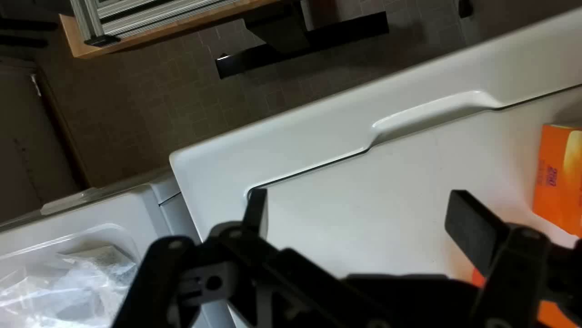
Prompt: Estimate how far the surface at [372, 86] lies from the surface at [451, 176] in the physical scene. Use a full sentence.
Response: The distance of the surface at [451, 176] from the surface at [372, 86] is about 149 millimetres.

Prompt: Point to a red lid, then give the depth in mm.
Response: I can't tell, because I don't see any red lid.

Prompt: Depth to the lid seen at [346, 214], please. Use a full sentence.
Response: In this image, the depth of the lid seen at [346, 214] is roughly 441 millimetres.

Prompt: How far does the surface at [417, 77] lie from the point of view of this shot? Use a full sentence.
Response: From the viewpoint of this photo, the surface at [417, 77] is 394 millimetres away.

